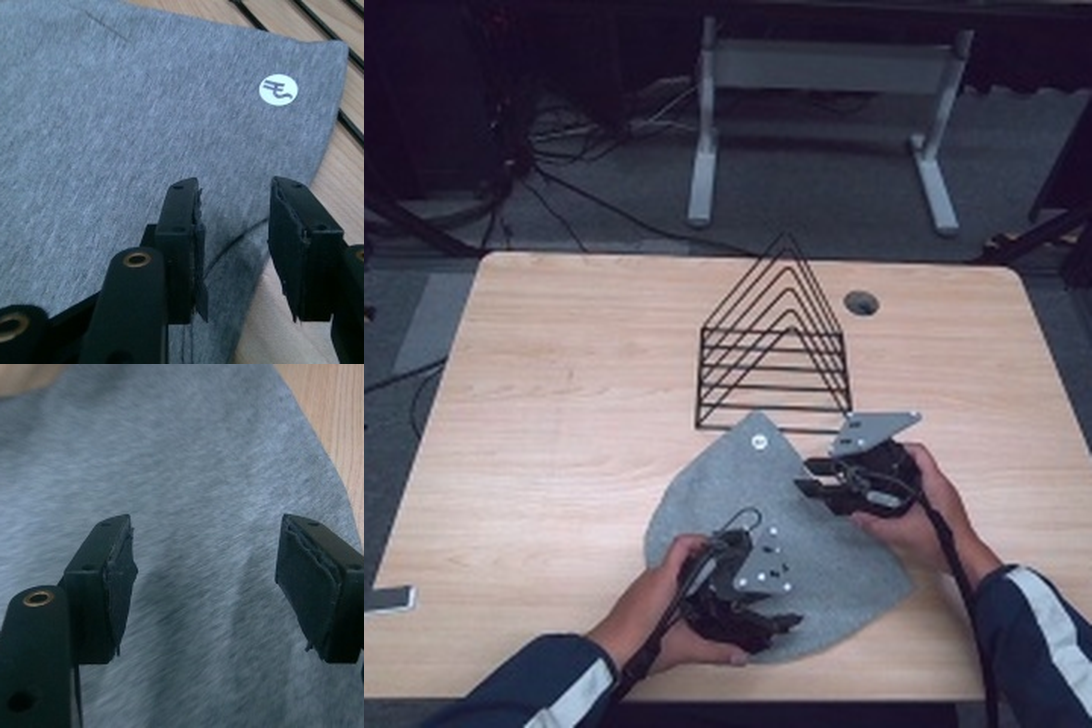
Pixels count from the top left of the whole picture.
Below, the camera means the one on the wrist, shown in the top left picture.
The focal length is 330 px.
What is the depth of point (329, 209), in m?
0.13
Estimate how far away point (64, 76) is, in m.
0.16
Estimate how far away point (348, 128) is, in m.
0.15
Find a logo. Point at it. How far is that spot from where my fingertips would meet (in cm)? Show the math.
Where the fingertips would meet: at (232, 207), depth ≈ 11.2 cm
Logo: at (278, 90), depth ≈ 15.6 cm
Forward = object depth - fingertip depth = 15.6 - 11.2 = 4.4 cm
Right of the fingertips ≈ 2.5 cm
Down from the fingertips ≈ -5.2 cm
Straight-line distance = √(forward² + right² + down²) = √(4.4² + 2.5² + (-5.2)²) = 7.3 cm
